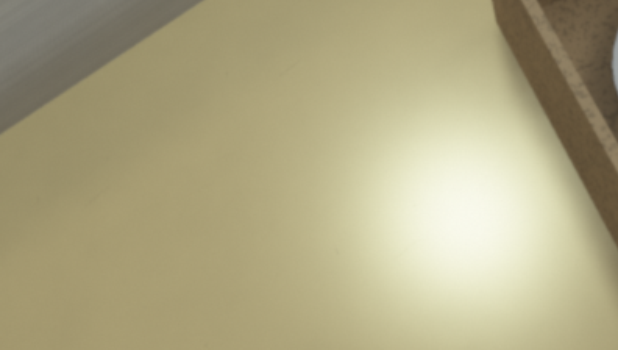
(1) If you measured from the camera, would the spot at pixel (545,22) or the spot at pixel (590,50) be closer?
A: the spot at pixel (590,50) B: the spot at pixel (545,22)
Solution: B
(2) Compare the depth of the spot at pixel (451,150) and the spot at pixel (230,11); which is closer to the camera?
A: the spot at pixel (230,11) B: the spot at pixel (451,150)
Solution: B
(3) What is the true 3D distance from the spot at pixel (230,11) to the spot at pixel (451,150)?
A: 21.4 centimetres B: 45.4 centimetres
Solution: A
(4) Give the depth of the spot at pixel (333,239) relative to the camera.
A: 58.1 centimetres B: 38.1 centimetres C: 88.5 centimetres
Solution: A
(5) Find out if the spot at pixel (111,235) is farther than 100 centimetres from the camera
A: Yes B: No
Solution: B
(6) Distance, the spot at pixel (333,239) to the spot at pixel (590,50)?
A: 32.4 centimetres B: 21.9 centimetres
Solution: B
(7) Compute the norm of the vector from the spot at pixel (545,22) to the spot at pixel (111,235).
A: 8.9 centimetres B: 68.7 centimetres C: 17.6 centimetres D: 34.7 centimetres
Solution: D
